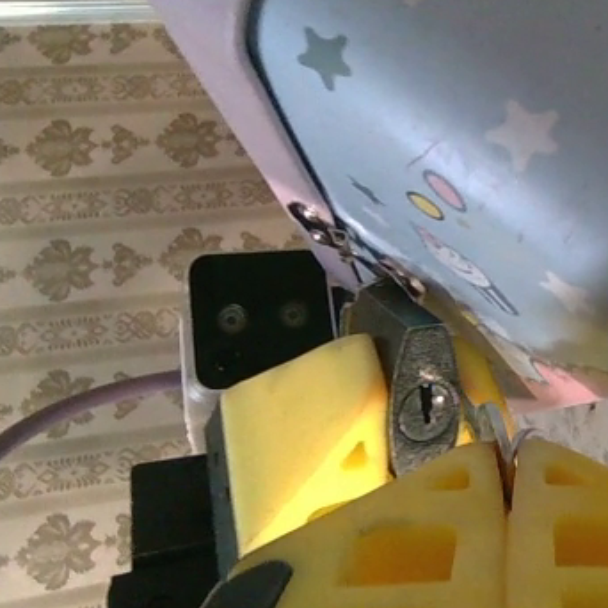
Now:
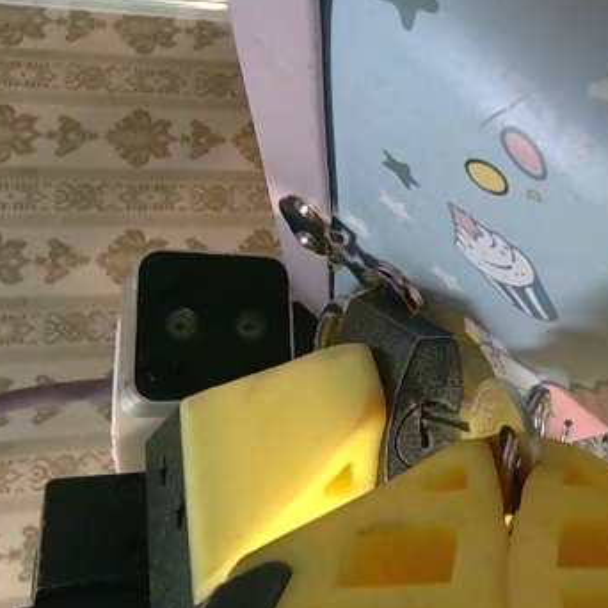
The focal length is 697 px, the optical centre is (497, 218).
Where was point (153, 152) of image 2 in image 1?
[202, 152]
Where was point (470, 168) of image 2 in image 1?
moved
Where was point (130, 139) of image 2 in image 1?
[179, 142]
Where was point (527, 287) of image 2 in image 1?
moved
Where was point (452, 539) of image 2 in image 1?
on the gripper
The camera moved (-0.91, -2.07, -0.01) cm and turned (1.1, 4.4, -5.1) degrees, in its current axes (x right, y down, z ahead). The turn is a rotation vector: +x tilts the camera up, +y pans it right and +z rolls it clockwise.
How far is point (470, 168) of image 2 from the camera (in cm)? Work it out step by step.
In image 1: it moved, so can't triangulate
Estimated depth ≈ 7.5 cm
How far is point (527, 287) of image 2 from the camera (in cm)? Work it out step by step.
In image 1: it moved, so can't triangulate
Estimated depth ≈ 8.7 cm
